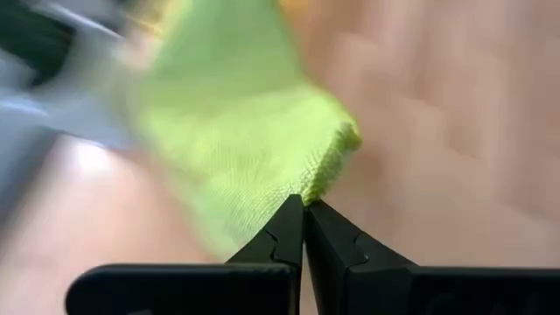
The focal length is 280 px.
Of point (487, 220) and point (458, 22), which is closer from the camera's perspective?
point (487, 220)

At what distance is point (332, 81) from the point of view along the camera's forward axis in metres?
0.419

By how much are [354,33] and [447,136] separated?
0.217 m

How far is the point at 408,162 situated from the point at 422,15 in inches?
9.91

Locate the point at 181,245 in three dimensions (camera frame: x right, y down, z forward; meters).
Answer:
(-0.133, 0.112, 0.372)

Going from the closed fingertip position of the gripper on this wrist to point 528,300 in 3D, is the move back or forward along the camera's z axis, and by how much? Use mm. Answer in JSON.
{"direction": "back", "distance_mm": 72}

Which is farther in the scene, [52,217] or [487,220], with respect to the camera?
[52,217]

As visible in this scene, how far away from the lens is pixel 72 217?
0.410m

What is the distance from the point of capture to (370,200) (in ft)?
1.142

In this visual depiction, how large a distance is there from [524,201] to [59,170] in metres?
0.645

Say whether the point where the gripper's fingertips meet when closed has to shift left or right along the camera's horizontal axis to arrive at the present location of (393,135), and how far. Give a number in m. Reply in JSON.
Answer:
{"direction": "right", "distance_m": 0.134}

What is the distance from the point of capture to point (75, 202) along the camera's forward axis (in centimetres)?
41.9

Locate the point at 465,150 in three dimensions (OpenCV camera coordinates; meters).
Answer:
(0.223, -0.012, 0.342)

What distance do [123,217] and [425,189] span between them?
402 millimetres

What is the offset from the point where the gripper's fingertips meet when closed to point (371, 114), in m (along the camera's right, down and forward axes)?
(0.111, -0.082, 0.276)

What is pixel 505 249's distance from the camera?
1.007ft

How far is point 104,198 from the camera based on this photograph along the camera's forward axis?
16.27 inches

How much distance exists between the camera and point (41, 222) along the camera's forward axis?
0.417 meters

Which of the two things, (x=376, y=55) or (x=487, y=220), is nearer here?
(x=487, y=220)

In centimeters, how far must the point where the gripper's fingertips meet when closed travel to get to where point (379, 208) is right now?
26.0

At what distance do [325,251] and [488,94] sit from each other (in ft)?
1.315

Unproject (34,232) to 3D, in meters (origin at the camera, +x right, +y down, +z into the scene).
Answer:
(-0.366, 0.106, 0.413)

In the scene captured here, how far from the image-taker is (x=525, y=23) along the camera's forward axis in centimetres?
39.6

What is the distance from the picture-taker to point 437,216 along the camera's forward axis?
328 mm

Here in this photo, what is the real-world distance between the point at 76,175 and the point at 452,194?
1.750 feet
